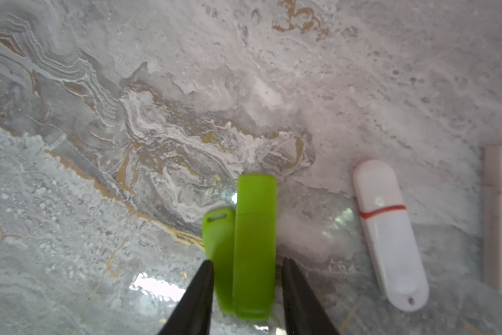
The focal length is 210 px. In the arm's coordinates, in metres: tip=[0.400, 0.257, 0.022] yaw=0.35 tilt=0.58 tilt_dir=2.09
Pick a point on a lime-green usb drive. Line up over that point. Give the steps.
Lime-green usb drive: pixel (254, 247)
Where the gripper would land: (247, 272)
Gap right in the picture ≈ 0.004 m
Gap up in the picture ≈ 0.012 m
Picture right, in the arm's axes = (cos(yaw), sin(yaw)) = (cos(0.35), sin(0.35)) = (0.939, 0.343)
Picture up, in the arm's axes = (-sin(yaw), cos(yaw)) = (-0.343, 0.939)
Move = gap right · picture right + gap up · picture up = 0.004 · (0.939, 0.343) + 0.012 · (-0.343, 0.939) = (0.000, 0.013) m
Target = tip + move = (0.400, 0.257) + (0.000, 0.013) = (0.400, 0.270) m
Distance to move = √(0.000² + 0.013²) = 0.013 m
Lined up already (within 0.02 m)? 0.013 < 0.02, so yes
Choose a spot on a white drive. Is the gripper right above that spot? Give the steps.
White drive: pixel (389, 231)
Where the gripper would land: (247, 272)
Gap right in the picture ≈ 0.060 m
Gap up in the picture ≈ 0.019 m
Picture right, in the arm's axes = (cos(yaw), sin(yaw)) = (cos(0.35), sin(0.35)) = (0.939, 0.343)
Picture up, in the arm's axes = (-sin(yaw), cos(yaw)) = (-0.343, 0.939)
Move = gap right · picture right + gap up · picture up = 0.060 · (0.939, 0.343) + 0.019 · (-0.343, 0.939) = (0.050, 0.038) m
Target = tip + move = (0.400, 0.257) + (0.050, 0.038) = (0.450, 0.295) m
Distance to move = √(0.050² + 0.038²) = 0.063 m
Lined up (within 0.02 m)? 0.063 ≥ 0.02, so no
